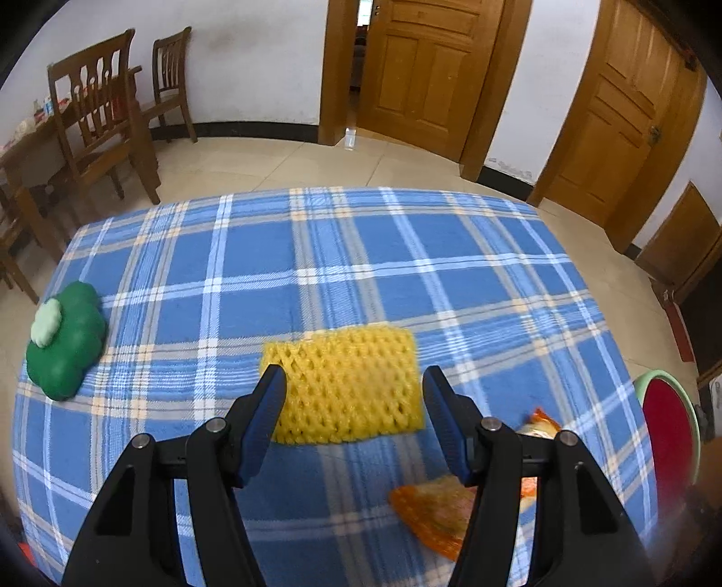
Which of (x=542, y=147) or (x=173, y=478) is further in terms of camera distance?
(x=542, y=147)

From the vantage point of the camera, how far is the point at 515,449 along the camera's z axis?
0.201 ft

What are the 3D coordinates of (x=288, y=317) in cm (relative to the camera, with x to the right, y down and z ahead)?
(-4.2, 1.1, 16.5)

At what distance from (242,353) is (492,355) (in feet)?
0.501

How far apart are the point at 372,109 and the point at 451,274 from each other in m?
1.867

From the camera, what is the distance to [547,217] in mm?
1357

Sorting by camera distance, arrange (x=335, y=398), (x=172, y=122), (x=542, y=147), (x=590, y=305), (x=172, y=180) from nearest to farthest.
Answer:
(x=335, y=398), (x=590, y=305), (x=542, y=147), (x=172, y=180), (x=172, y=122)

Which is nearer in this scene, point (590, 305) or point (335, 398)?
point (335, 398)

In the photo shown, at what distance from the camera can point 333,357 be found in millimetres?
140

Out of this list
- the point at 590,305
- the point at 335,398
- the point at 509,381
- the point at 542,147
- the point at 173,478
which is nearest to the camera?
the point at 173,478

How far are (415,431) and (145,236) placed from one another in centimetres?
26.5

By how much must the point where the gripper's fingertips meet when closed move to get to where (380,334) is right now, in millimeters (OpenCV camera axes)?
(12, -16, 19)

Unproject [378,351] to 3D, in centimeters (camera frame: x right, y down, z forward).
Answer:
(1.1, 2.7, 14.4)

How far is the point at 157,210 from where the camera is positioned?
8.50 inches

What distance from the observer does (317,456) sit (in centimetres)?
12.0

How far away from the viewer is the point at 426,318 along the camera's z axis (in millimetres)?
174

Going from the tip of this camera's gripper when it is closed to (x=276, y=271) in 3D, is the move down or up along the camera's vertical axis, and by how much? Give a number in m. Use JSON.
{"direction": "up", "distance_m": 0.054}

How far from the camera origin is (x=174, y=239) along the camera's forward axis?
19.5 cm

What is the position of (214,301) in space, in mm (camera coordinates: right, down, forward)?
(-94, 1, 165)

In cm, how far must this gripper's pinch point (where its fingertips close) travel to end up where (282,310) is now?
6.5

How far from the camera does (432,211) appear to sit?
24.5cm

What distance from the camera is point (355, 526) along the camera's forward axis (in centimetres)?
10.0

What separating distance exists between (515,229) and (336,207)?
7.18 inches

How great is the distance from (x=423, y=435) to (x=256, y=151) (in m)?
1.748

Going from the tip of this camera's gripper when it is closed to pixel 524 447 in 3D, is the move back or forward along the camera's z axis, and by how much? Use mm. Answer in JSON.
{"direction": "back", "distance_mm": 65}

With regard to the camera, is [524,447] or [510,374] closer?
[524,447]

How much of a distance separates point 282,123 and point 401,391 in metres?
1.803
